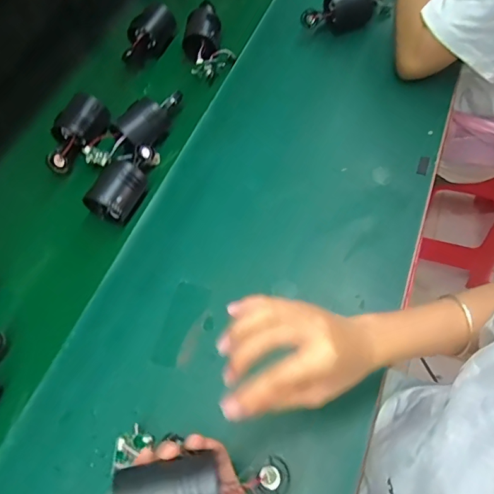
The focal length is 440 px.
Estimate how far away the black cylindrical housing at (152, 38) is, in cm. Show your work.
Edges: (165, 5), (126, 64)
Physical size ≈ 11.9 cm
Apparent size = √((165 − 126)² + (64 − 5)²) = 71 px
Distance = focal length × physical size ÷ apparent size = 440 × 11.9 ÷ 71 = 73.7 cm
